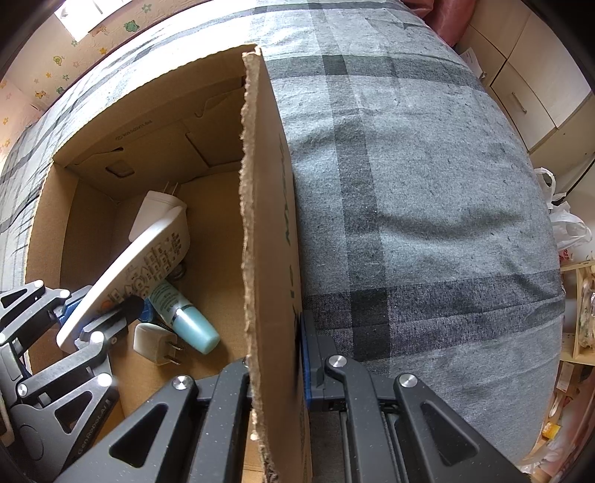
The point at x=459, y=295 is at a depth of 0.145 m.
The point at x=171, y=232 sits 0.142 m from the camera.
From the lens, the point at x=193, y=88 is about 0.101 m away.
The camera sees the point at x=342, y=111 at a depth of 0.189 m.
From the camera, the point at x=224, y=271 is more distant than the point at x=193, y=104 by 0.060 m.
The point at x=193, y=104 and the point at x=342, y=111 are 0.143 m apart.
